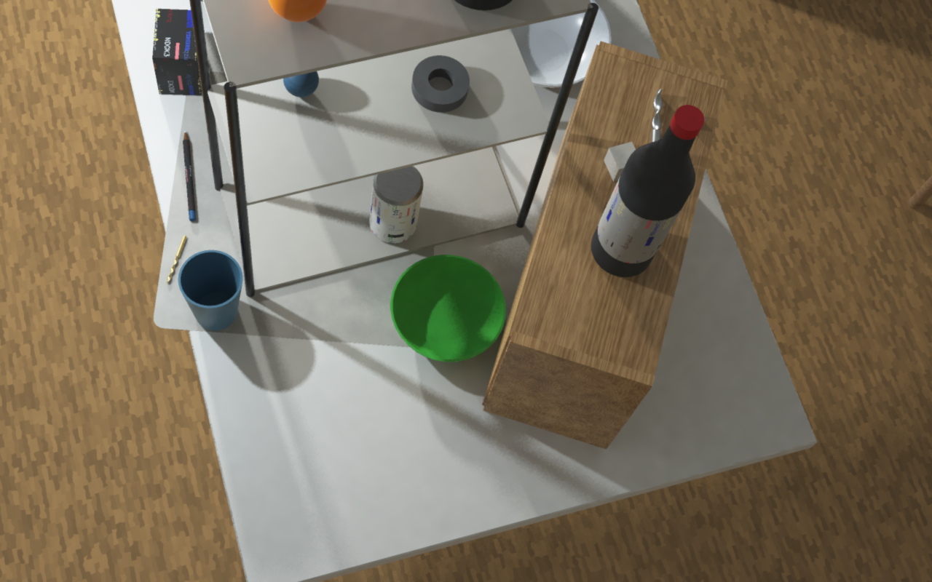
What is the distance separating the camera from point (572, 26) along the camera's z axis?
1971 mm

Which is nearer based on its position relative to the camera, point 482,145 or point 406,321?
point 482,145

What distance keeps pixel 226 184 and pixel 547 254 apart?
513mm

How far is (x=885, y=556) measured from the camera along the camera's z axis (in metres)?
2.49

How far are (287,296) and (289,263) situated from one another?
0.152 ft

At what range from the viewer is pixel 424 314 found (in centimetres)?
176.3

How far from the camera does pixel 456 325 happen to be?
5.781 feet

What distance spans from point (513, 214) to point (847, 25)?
58.80 inches

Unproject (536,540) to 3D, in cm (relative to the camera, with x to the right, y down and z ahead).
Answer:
(13.1, 46.6, 242.6)

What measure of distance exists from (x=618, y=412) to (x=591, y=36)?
25.30 inches

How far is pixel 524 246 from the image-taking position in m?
1.83

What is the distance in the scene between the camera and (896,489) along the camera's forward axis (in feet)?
8.35

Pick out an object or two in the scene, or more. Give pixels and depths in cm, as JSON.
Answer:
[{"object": "cup", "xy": [212, 287], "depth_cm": 173.0}]

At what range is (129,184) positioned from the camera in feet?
8.61

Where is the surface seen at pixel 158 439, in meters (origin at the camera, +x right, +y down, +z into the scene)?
(-0.572, 0.277, 2.422)

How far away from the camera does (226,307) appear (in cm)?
164.3

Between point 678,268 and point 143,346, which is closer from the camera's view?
point 678,268

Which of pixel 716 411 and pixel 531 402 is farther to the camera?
pixel 716 411
